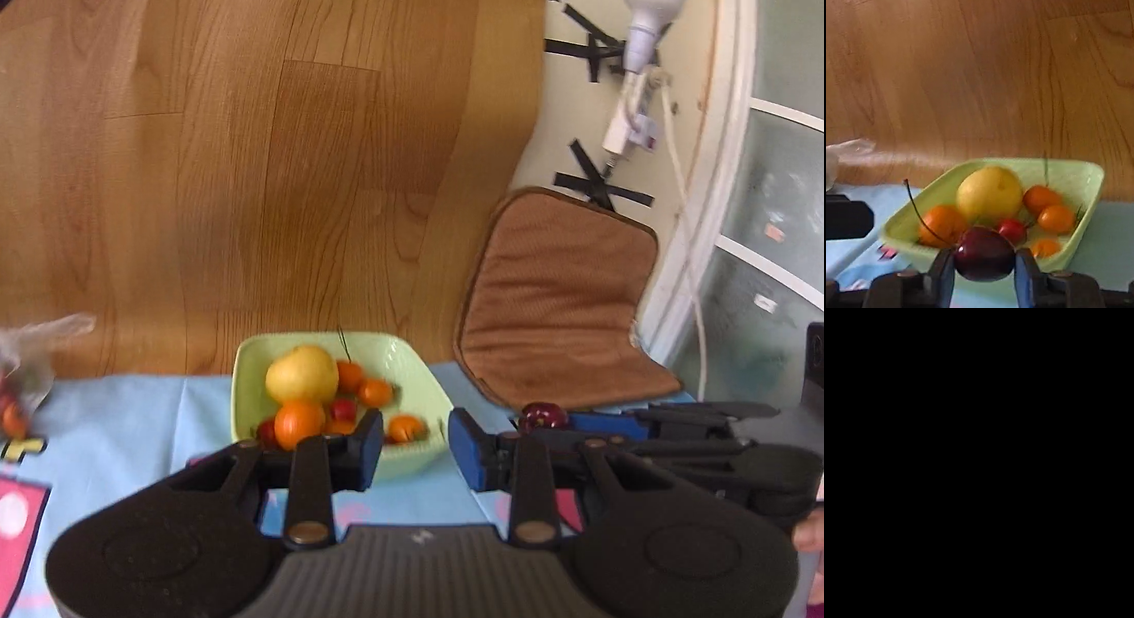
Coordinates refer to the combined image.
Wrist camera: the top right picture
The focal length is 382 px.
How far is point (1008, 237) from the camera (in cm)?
34.9
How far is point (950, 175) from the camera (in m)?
0.426
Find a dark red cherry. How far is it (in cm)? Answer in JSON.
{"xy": [984, 259], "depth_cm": 13.8}
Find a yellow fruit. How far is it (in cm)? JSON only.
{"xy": [989, 191], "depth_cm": 36.0}
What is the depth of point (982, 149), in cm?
50.8
